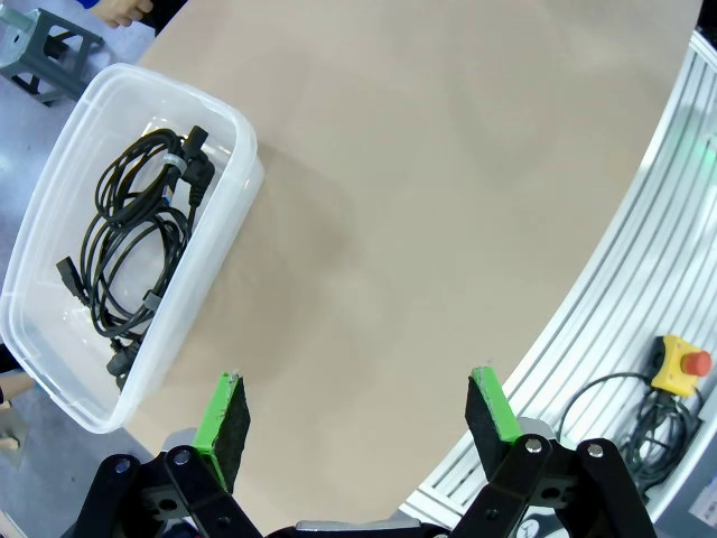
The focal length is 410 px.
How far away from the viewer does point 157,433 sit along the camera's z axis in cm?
42.8

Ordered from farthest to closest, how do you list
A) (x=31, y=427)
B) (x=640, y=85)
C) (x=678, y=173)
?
(x=31, y=427), (x=678, y=173), (x=640, y=85)

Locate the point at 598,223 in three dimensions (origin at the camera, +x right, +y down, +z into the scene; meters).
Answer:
(0.265, -0.058, 0.389)

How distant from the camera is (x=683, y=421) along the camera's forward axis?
489 mm

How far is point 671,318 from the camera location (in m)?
0.515

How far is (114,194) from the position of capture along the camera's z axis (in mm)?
396

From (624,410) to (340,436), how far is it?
45.9cm

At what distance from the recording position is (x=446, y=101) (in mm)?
403

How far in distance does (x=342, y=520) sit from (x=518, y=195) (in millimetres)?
409

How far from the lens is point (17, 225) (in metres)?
1.456

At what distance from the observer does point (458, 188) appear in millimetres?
402

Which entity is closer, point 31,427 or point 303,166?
point 303,166

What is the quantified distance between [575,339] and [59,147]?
27.32 inches

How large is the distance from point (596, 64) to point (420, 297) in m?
0.362

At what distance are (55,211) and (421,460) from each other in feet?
1.588

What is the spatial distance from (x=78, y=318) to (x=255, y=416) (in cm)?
25.5

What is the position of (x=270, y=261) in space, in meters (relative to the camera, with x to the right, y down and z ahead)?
(-0.090, -0.015, 0.417)

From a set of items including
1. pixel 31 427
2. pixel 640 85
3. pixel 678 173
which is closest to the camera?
pixel 640 85

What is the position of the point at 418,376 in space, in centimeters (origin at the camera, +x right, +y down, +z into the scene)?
(6.3, 10.2, 40.4)

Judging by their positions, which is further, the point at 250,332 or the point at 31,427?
the point at 31,427

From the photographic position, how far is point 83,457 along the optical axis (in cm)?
141.3

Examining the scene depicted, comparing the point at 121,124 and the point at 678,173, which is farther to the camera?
the point at 678,173

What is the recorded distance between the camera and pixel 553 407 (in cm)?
53.4
